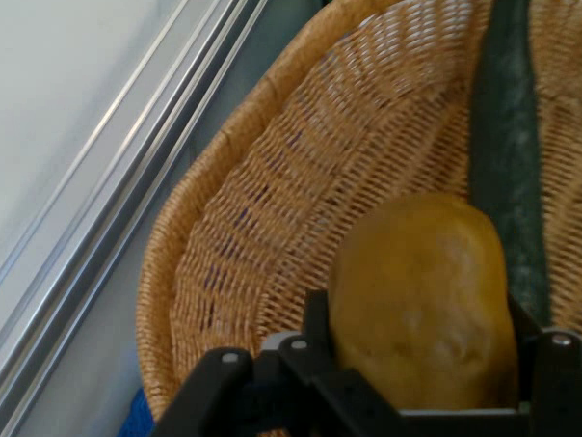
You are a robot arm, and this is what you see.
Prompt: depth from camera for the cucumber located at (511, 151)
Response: 288mm

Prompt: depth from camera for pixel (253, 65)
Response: 628mm

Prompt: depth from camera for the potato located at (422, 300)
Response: 147mm

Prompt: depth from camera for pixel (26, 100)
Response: 455mm

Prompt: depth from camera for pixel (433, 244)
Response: 152mm

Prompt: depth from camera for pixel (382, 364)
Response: 146mm

